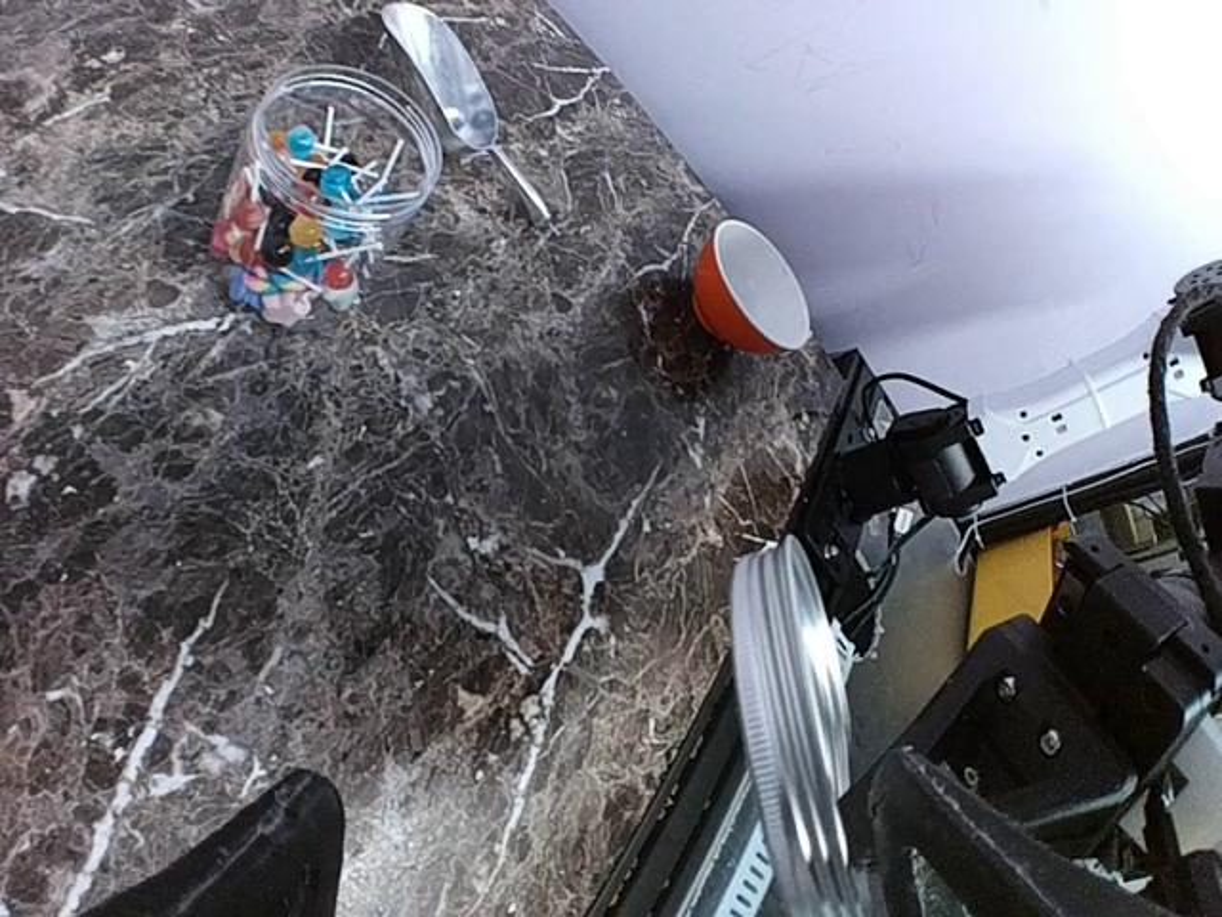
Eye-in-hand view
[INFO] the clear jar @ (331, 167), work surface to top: 3.6 inches
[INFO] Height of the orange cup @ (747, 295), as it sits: 2.2 inches
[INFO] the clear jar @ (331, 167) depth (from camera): 9.8 inches
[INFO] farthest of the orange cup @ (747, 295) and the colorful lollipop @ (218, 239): the orange cup
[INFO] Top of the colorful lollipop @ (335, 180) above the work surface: 3.0 inches
